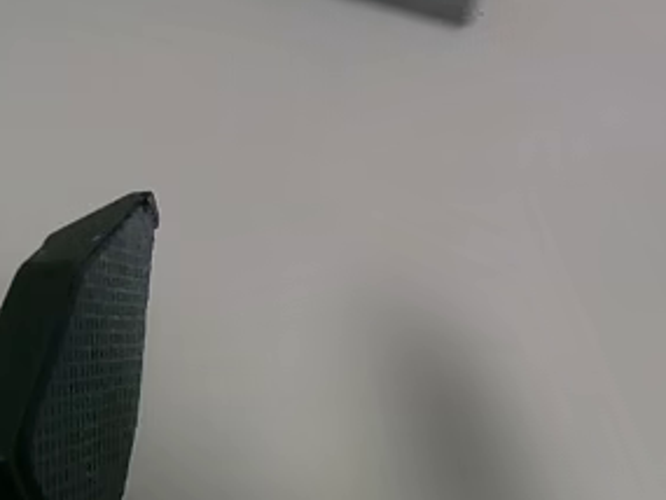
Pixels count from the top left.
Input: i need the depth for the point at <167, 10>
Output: approximately 291 mm
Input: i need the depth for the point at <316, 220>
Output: approximately 232 mm
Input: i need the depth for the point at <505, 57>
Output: approximately 314 mm
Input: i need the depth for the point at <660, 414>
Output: approximately 209 mm
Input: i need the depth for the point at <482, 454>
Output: approximately 191 mm
